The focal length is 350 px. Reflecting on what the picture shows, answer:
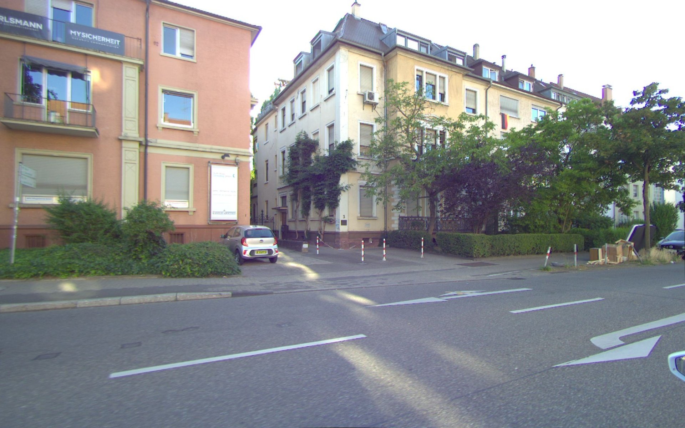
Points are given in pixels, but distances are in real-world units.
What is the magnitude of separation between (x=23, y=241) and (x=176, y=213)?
5.47 metres

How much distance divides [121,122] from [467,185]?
1481 centimetres

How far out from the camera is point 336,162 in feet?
66.8

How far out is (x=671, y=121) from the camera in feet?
53.9

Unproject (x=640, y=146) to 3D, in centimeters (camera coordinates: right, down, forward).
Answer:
(1288, -295, 1532)

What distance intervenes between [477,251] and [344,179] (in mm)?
8647

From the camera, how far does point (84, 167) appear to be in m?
14.3

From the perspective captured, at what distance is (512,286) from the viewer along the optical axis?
29.3 ft

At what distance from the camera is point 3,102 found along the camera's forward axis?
506 inches

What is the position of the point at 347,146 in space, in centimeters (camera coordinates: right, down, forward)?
(16, -406, 2110)

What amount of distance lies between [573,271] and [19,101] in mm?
21208

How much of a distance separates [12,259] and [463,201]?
1548 centimetres

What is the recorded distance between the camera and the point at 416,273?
11.5 metres

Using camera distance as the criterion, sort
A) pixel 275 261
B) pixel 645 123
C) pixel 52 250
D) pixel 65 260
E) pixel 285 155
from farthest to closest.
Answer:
pixel 285 155 → pixel 645 123 → pixel 275 261 → pixel 52 250 → pixel 65 260

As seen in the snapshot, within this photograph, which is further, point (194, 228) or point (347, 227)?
point (347, 227)

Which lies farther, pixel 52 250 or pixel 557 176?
pixel 557 176

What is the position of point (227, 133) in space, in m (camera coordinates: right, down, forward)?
(-5.93, -4.01, 17.76)

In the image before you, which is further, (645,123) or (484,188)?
(645,123)

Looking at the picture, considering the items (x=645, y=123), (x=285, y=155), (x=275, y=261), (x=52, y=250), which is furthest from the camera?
(x=285, y=155)

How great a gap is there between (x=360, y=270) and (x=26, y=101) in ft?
45.9

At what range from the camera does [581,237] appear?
21.9 metres

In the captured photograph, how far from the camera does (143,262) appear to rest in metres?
10.3

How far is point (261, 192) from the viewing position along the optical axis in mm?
34622
